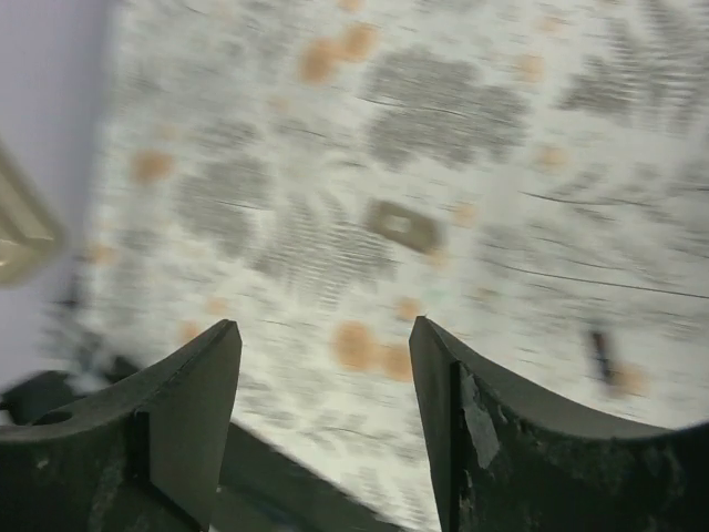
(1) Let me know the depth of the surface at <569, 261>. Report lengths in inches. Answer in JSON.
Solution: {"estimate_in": 11.2}
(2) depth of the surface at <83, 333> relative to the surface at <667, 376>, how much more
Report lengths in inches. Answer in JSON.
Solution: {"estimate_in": 15.7}
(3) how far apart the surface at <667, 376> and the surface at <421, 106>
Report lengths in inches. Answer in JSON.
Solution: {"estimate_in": 8.8}
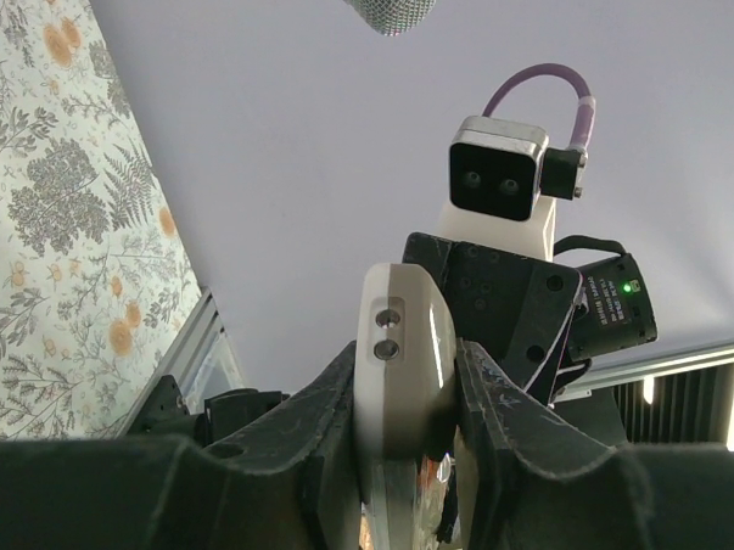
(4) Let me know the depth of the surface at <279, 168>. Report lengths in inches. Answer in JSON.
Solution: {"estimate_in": 29.9}
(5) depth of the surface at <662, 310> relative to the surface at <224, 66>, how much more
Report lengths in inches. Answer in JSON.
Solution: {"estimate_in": 5.7}
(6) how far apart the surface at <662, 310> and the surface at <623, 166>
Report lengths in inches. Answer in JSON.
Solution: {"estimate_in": 11.1}
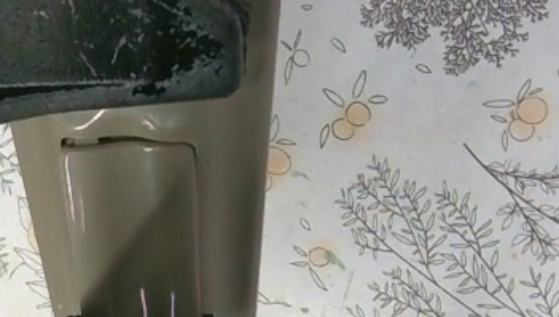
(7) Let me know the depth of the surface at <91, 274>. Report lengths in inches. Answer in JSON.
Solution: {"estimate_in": 4.9}
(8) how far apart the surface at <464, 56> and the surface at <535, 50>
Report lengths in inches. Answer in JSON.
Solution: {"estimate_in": 0.9}
